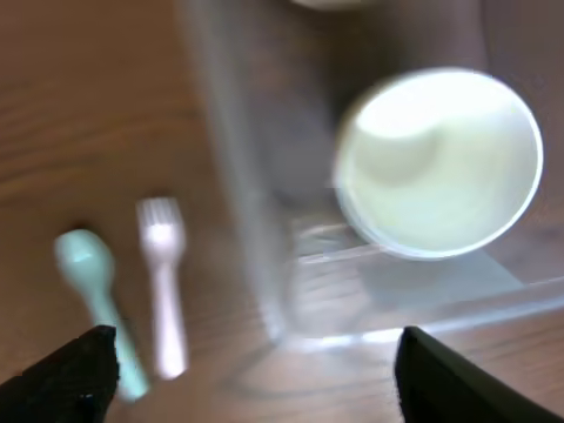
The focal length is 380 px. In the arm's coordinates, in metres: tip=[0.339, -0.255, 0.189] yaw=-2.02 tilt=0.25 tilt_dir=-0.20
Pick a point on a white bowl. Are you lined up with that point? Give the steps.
White bowl: at (457, 123)
Where the gripper would land: (265, 200)
Error right in the image ≈ 0.078 m
Error up in the image ≈ 0.057 m
Image right, in the arm's axes = (cos(yaw), sin(yaw)) = (cos(-2.02), sin(-2.02)) = (-0.434, -0.901)
Image up, in the arm's axes = (-sin(yaw), cos(yaw)) = (0.901, -0.434)
Move = error right × image right + error up × image up = 0.078 × (-0.434, -0.901) + 0.057 × (0.901, -0.434) = (0.018, -0.095) m
Target = tip + move = (0.339, -0.255) + (0.018, -0.095) = (0.357, -0.350) m
Length of the move = √(0.018² + (-0.095)²) = 0.097 m
Lined up (within 0.02 m)? 0.097 ≥ 0.02, so no
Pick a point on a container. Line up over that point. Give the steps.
Container: at (288, 59)
Where the gripper would land: (265, 200)
Error right in the image ≈ 0.014 m
Error up in the image ≈ 0.101 m
Image right, in the arm's axes = (cos(yaw), sin(yaw)) = (cos(-2.02), sin(-2.02)) = (-0.434, -0.901)
Image up, in the arm's axes = (-sin(yaw), cos(yaw)) = (0.901, -0.434)
Move = error right × image right + error up × image up = 0.014 × (-0.434, -0.901) + 0.101 × (0.901, -0.434) = (0.085, -0.056) m
Target = tip + move = (0.339, -0.255) + (0.085, -0.056) = (0.424, -0.311) m
Length of the move = √(0.085² + (-0.056)²) = 0.102 m
Lined up already (within 0.02 m)? 0.102 ≥ 0.02, so no
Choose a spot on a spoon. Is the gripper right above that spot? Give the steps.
Spoon: at (81, 252)
Where the gripper would land: (265, 200)
Error right in the image ≈ -0.145 m
Error up in the image ≈ -0.044 m
Image right, in the arm's axes = (cos(yaw), sin(yaw)) = (cos(-2.02), sin(-2.02)) = (-0.434, -0.901)
Image up, in the arm's axes = (-sin(yaw), cos(yaw)) = (0.901, -0.434)
Move = error right × image right + error up × image up = -0.145 × (-0.434, -0.901) + (-0.044) × (0.901, -0.434) = (0.023, 0.150) m
Target = tip + move = (0.339, -0.255) + (0.023, 0.150) = (0.362, -0.105) m
Length of the move = √(0.023² + 0.150²) = 0.152 m
Lined up (within 0.02 m)? 0.152 ≥ 0.02, so no
